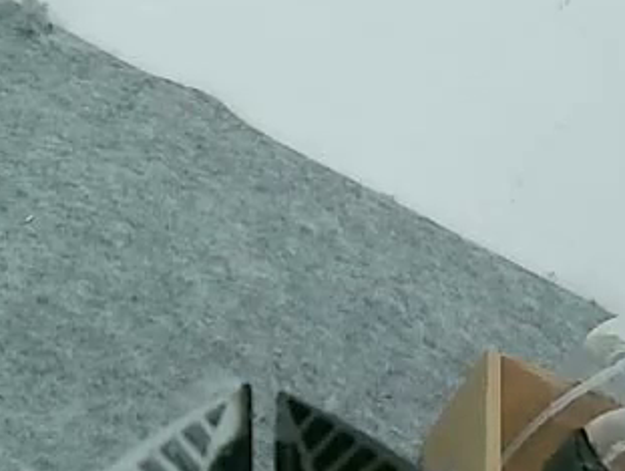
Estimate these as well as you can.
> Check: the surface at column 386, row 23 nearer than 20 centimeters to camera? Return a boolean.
false
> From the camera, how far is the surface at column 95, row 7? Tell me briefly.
It's 44.2 centimeters away.
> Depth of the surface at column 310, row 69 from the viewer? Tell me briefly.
Approximately 44.1 centimeters.
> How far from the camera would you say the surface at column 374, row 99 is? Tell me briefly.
About 44.2 centimeters from the camera.
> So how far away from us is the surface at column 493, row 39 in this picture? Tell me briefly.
The surface at column 493, row 39 sits about 41.4 centimeters away.
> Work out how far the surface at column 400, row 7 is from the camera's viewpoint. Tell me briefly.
About 41.6 centimeters from the camera.
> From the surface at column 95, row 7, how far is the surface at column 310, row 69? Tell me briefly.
Estimated: 10.7 centimeters.
